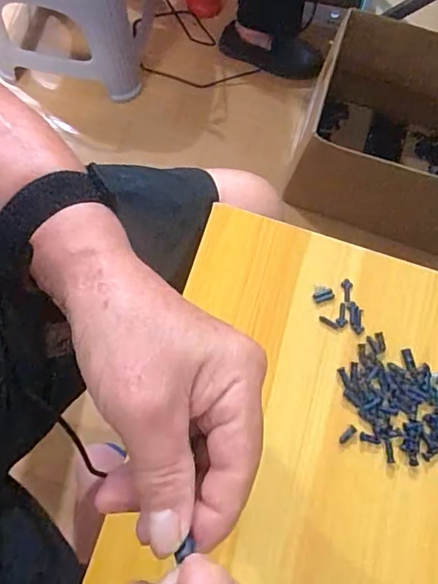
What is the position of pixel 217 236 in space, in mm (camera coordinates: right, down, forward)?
(-1, -54, 455)

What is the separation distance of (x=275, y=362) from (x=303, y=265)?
0.088 meters

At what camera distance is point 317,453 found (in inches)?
16.63

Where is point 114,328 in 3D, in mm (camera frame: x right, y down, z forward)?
(-43, 13, 216)

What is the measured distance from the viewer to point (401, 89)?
0.937 metres

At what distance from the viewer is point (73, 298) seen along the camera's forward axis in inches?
9.03

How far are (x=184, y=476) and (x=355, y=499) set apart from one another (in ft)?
0.801

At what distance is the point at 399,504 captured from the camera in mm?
418

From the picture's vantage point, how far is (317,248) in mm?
456

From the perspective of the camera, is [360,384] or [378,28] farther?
[378,28]

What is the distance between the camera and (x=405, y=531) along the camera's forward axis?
0.414 meters

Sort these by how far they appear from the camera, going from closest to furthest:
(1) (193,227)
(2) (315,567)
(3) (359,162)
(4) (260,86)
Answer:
1. (2) (315,567)
2. (1) (193,227)
3. (3) (359,162)
4. (4) (260,86)

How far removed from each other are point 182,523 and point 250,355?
69mm

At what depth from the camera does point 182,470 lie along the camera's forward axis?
22.1 centimetres

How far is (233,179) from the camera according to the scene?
506 mm

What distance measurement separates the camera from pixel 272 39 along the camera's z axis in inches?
40.89

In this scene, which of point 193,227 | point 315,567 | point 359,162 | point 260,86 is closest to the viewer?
point 315,567

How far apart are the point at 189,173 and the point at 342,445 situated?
0.280 m

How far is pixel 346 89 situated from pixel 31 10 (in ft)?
2.421

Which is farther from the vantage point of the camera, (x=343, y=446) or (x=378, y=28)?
(x=378, y=28)

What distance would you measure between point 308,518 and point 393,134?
0.861m

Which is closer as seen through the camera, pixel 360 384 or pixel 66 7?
pixel 360 384

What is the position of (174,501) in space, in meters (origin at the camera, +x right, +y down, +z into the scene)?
(-0.017, 0.081, 0.219)
